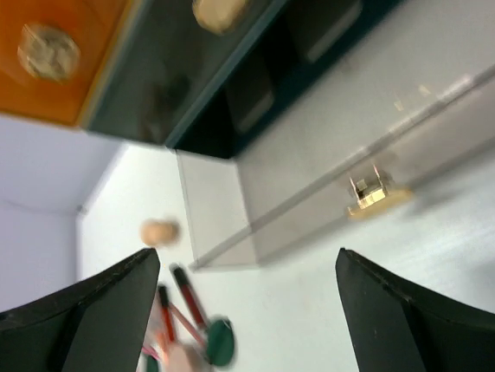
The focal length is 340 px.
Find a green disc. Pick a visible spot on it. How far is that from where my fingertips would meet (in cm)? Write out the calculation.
Where the fingertips would meet: at (245, 254), depth ≈ 14.9 cm
Green disc: at (220, 349), depth ≈ 36.0 cm
Ahead = object depth − fingertip depth = 36.0 − 14.9 = 21.1 cm
Right of the fingertips ≈ -2.7 cm
Down from the fingertips ≈ 13.0 cm
Straight-line distance = √(ahead² + right² + down²) = √(21.1² + (-2.7)² + 13.0²) = 24.9 cm
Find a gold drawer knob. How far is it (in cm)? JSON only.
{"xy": [376, 192], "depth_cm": 20.0}
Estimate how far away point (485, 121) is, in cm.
18.9
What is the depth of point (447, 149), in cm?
20.3
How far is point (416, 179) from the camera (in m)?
0.217
